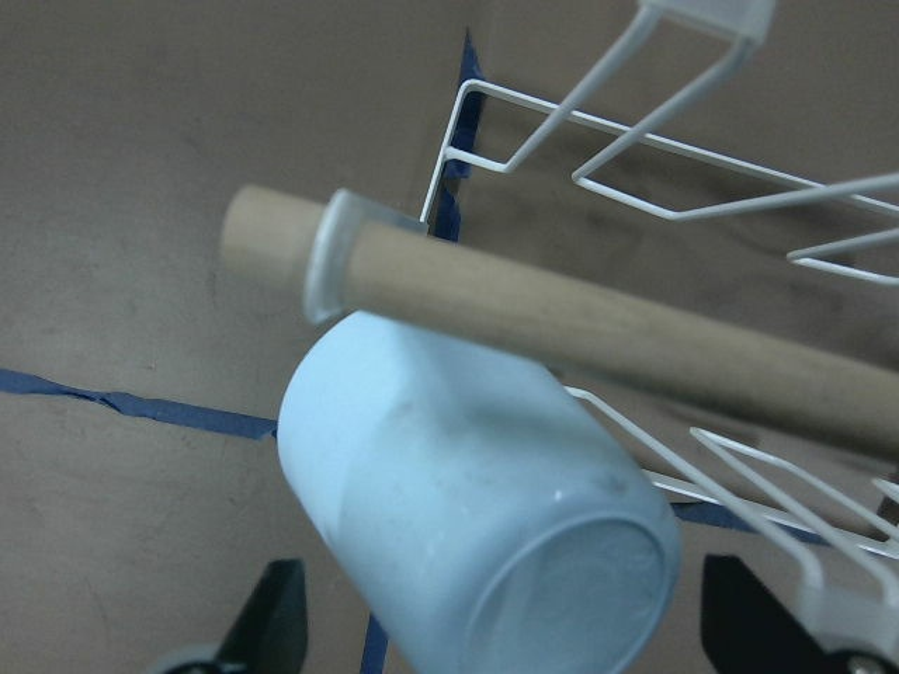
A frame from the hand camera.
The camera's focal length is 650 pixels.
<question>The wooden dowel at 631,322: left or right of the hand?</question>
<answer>Right</answer>
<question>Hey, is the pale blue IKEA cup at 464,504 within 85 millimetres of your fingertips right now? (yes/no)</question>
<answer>Yes</answer>
